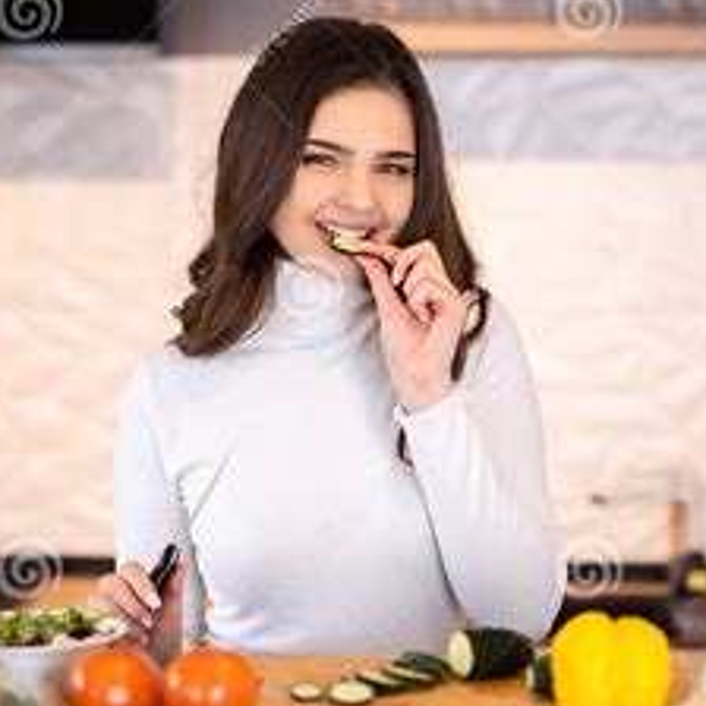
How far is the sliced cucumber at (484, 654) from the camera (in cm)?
150.5
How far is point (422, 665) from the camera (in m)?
1.509
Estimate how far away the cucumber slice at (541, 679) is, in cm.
144.9
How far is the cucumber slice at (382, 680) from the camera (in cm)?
146.1
